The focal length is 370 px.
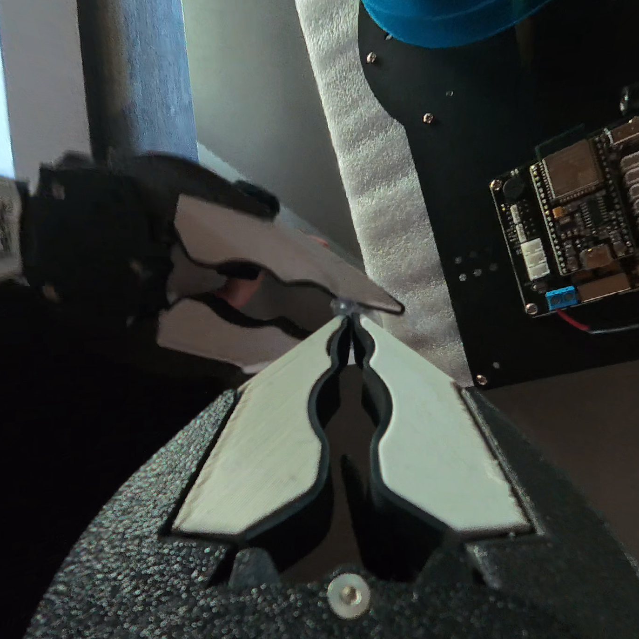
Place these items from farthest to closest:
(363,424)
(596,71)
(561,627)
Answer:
(363,424) → (596,71) → (561,627)

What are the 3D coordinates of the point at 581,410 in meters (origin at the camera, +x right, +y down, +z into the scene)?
(0.134, 0.047, 0.176)

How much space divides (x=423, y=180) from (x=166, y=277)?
146 millimetres

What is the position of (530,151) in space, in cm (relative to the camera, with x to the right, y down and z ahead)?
(10.6, -8.2, 18.7)

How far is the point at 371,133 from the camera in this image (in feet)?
0.80

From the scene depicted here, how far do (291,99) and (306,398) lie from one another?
26.0cm

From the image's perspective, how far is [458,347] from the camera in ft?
0.68

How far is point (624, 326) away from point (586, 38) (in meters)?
0.14

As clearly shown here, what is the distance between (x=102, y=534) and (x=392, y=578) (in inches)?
8.83

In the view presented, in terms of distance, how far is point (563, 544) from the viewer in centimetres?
5.4

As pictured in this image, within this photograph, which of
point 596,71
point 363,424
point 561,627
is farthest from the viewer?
point 363,424

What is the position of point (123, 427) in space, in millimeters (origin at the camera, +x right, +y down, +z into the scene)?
(-127, 73, 254)

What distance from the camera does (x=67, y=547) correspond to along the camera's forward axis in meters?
0.23

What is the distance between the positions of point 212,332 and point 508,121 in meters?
0.18

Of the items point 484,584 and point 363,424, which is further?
point 363,424

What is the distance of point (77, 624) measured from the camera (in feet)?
0.17

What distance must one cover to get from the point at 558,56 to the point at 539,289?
113mm

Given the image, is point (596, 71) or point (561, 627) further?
point (596, 71)

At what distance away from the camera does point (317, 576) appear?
0.26 m

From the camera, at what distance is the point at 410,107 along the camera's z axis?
22.3cm

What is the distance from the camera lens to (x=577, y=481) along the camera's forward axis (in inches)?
6.87

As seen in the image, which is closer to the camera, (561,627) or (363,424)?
(561,627)

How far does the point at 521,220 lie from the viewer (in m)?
0.17
